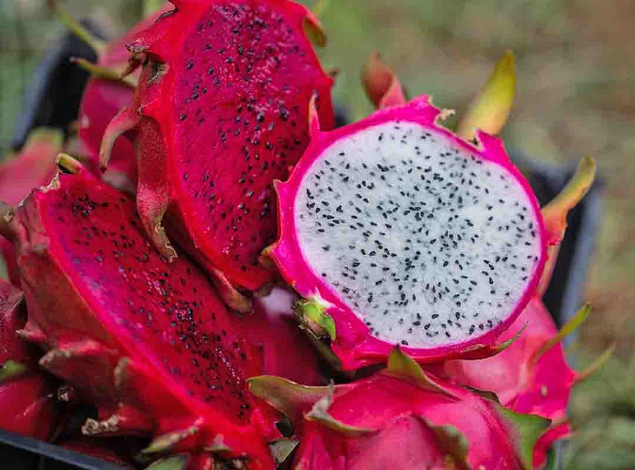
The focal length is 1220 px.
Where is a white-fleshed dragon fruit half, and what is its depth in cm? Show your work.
Pixel: (408, 238)
Edge pixels: (277, 189), (536, 284)
Apparent size = sqrt((536 - 277)^2 + (284 - 189)^2) = 276 px
Actual size: about 9.0 cm
Depth = focal length * actual size / apparent size = 1220 * 9.0 / 276 = 39.8 cm
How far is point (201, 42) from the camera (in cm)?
38.1
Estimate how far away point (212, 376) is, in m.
0.37
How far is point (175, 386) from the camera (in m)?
0.35
